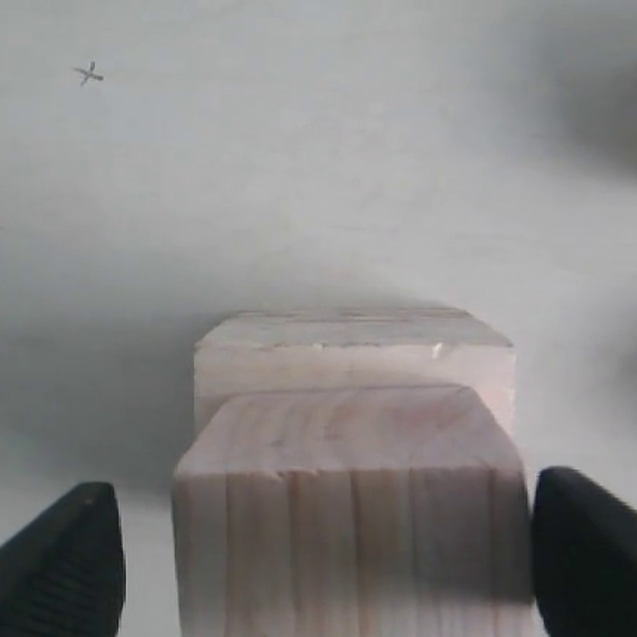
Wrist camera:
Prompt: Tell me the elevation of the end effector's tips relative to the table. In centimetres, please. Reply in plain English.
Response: The tips are 13.9 cm up.

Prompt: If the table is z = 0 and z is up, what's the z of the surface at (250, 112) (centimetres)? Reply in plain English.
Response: It's 0.0 cm up.

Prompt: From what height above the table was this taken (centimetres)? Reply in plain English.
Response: The camera is at 25.4 cm.

